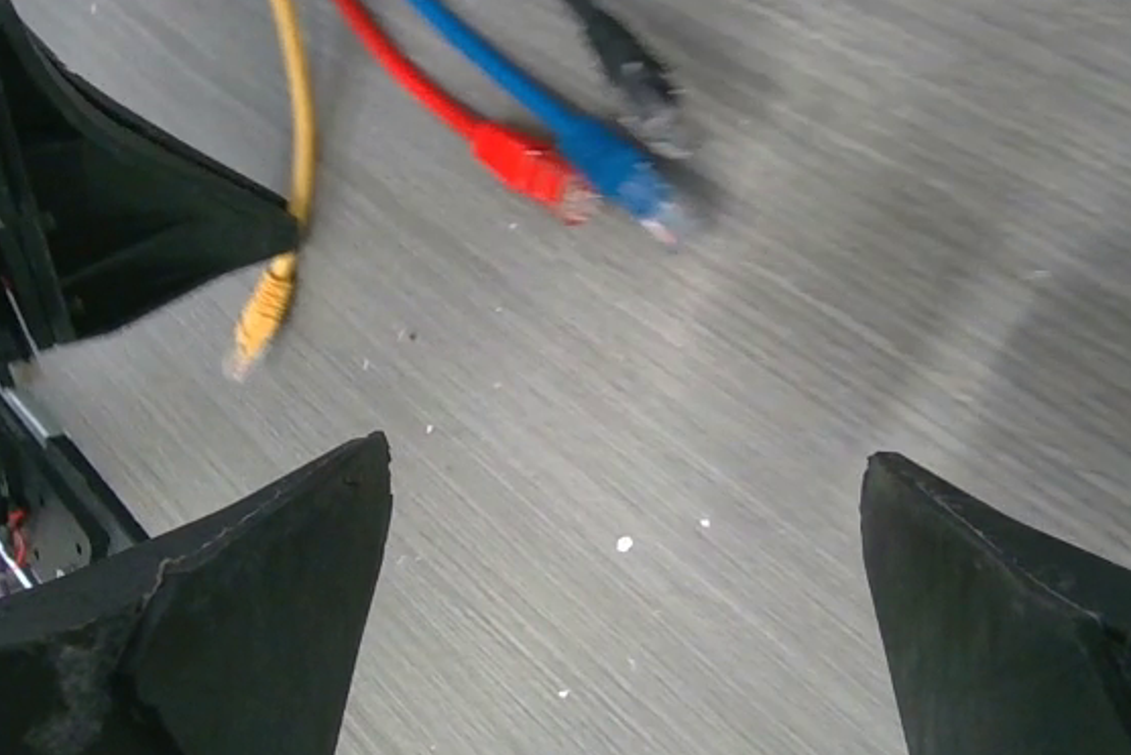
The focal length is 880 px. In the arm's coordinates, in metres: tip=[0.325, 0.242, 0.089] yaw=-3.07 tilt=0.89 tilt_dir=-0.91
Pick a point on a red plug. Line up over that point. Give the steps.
Red plug: pixel (517, 157)
Going straight down, the gripper lands at: (800, 388)
Gap right in the picture ≈ -0.082 m
Gap up in the picture ≈ 0.056 m
Picture right, in the arm's axes = (cos(yaw), sin(yaw)) = (cos(-3.07), sin(-3.07)) = (-0.997, -0.072)
Picture up, in the arm's axes = (-sin(yaw), cos(yaw)) = (0.072, -0.997)
Move = gap right × picture right + gap up × picture up = -0.082 × (-0.997, -0.072) + 0.056 × (0.072, -0.997) = (0.086, -0.050) m
Target = tip + move = (0.325, 0.242) + (0.086, -0.050) = (0.411, 0.192) m
Distance to move = √(0.086² + (-0.050)²) = 0.099 m
Already lined up (within 0.02 m)? 0.099 ≥ 0.02, so no
